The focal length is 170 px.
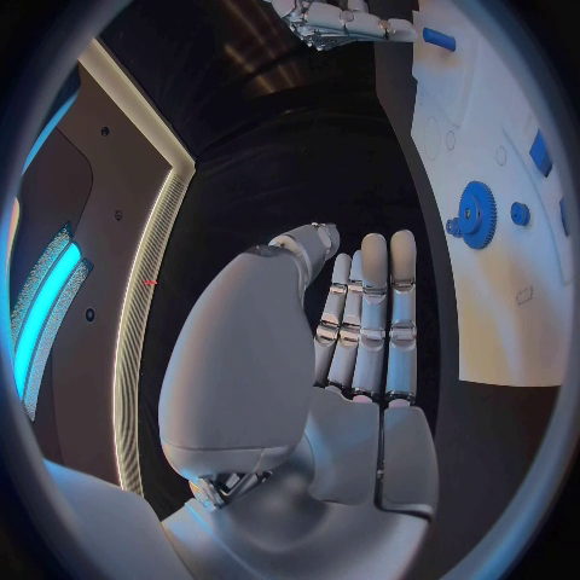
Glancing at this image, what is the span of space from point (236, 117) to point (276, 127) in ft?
1.361

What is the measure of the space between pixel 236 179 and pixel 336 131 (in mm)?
681

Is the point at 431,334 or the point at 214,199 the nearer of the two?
the point at 431,334

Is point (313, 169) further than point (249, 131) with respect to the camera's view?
No

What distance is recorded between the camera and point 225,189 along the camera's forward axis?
3.250 ft

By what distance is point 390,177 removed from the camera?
60.4 centimetres

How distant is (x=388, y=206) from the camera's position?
58.6 centimetres

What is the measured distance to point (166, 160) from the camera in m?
1.127

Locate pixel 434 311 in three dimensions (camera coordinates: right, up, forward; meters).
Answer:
(0.498, -0.058, 0.445)

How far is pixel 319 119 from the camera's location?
82.9 centimetres

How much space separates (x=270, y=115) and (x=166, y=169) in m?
1.065

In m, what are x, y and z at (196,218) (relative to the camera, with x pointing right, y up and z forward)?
(-0.712, 0.431, 1.054)

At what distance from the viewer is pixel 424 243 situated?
50.3 centimetres

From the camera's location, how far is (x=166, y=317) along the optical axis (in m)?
0.967

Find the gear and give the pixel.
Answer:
[477, 215]

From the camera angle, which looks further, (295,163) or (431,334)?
(295,163)

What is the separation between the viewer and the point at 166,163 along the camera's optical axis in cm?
113.2

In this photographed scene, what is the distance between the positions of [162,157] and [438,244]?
2.015m
